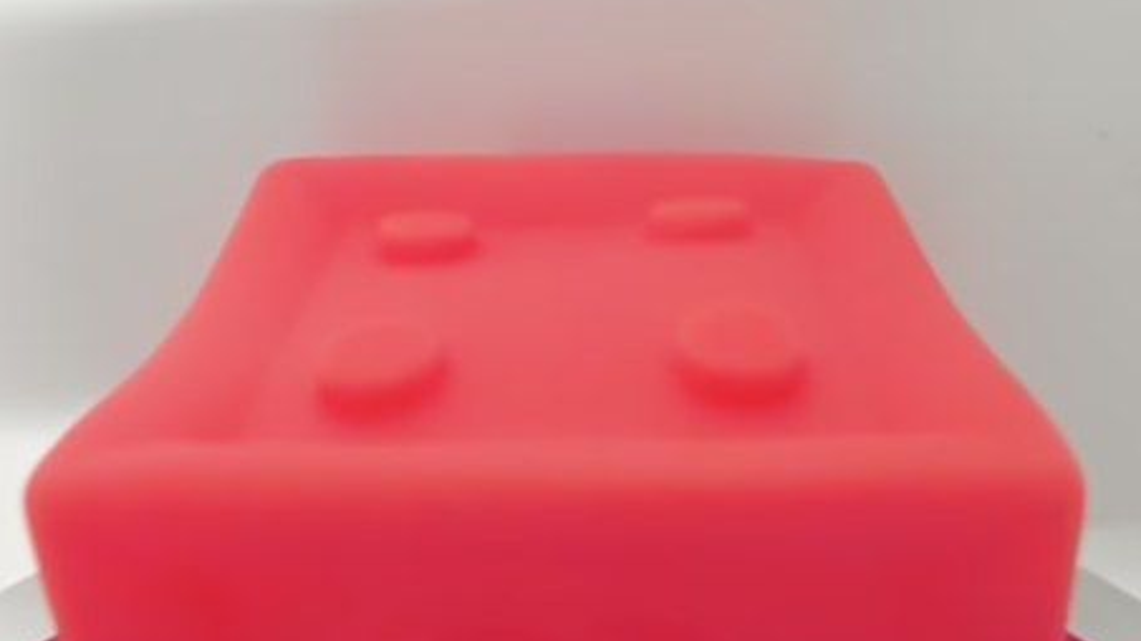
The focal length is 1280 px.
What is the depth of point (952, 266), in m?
0.129
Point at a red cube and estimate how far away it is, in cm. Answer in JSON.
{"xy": [624, 450], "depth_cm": 6.9}
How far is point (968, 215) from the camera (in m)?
0.127
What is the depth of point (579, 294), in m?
0.088
